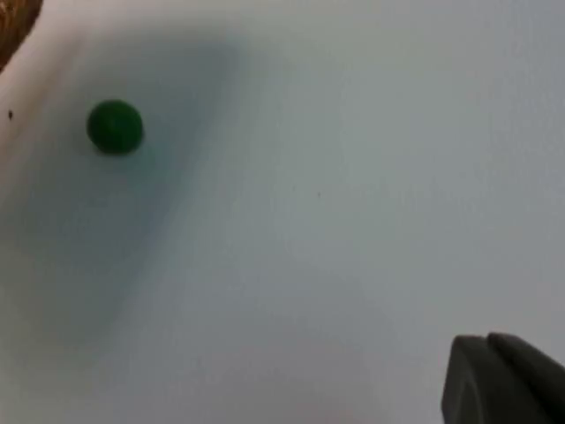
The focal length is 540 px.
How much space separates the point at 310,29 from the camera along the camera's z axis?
0.514 m

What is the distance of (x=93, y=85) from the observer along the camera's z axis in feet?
1.645

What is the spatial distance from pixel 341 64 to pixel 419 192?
0.149m

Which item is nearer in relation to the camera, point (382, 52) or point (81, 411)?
point (81, 411)

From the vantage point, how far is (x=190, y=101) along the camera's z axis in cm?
48.1

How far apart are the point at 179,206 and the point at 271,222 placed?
0.076m

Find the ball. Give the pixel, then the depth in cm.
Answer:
(115,126), 42.6 cm

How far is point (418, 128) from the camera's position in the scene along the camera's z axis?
0.445 metres

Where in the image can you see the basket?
[13, 23]

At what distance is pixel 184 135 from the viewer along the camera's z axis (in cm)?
46.3

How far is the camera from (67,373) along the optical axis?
37.7cm

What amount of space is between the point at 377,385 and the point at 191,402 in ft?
0.406

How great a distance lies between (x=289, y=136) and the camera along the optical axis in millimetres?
453

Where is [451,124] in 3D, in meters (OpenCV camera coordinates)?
(0.139, -0.085, 0.444)

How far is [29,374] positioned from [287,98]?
29.7cm

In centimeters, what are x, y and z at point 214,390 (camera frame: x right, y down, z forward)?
(-4.5, 11.0, 36.2)

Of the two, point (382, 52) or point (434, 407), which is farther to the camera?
point (382, 52)

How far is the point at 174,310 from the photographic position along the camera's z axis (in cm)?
38.8
